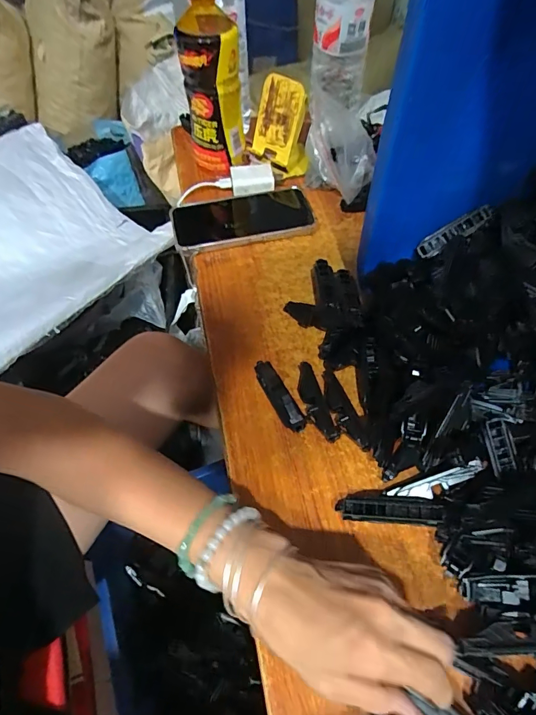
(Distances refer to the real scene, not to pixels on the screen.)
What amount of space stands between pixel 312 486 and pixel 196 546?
0.377 feet

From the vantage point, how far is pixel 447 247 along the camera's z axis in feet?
1.392

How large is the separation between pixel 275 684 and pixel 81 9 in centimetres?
140.1

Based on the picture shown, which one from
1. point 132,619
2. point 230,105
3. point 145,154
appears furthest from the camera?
point 145,154

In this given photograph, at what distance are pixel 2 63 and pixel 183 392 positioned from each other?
114.7 centimetres

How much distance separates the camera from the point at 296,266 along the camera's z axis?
1.600 feet

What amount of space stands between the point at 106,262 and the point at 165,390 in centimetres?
49.1

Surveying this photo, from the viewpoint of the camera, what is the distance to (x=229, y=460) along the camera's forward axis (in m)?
0.347

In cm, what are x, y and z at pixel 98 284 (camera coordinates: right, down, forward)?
(-28.6, -11.8, 73.4)

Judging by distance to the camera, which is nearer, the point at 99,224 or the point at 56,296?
the point at 56,296

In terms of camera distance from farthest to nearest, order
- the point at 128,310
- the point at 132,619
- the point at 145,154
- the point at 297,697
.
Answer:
the point at 128,310
the point at 145,154
the point at 132,619
the point at 297,697

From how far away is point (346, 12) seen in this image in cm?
52.7

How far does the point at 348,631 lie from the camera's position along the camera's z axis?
0.203 metres

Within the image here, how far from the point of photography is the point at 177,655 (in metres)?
0.566

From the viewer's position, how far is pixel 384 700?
0.701 feet

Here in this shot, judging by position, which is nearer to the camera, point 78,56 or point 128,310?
point 128,310

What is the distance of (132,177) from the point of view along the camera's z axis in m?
1.016

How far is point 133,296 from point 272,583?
0.725 m

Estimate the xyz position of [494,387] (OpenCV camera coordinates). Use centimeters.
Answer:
(19.1, 2.7, 34.3)

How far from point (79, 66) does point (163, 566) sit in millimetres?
1262

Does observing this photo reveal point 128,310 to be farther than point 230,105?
Yes

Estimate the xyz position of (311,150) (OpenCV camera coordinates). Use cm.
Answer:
(5.6, -25.0, 53.9)

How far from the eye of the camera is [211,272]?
0.483 meters
